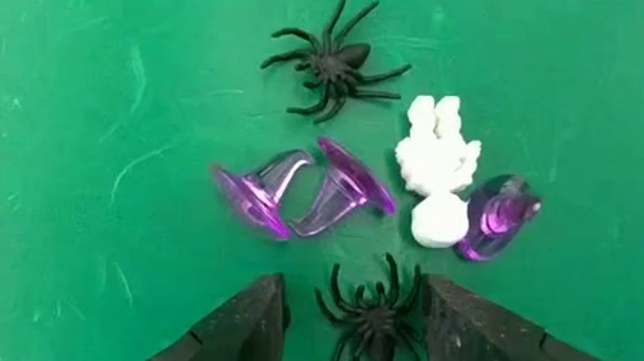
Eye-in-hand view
Picture this frame reflected across its vertical center line. On which side of the black spider at 334,56, left or right, does the white skeleton at 438,178 land?
left
Dragging the white skeleton at 438,178 to the left in the image: away from the centre or toward the centre?
toward the centre
Which is nearer to bumping into the bottom border of the picture: the white skeleton at 438,178 or the black spider at 334,56?
the white skeleton
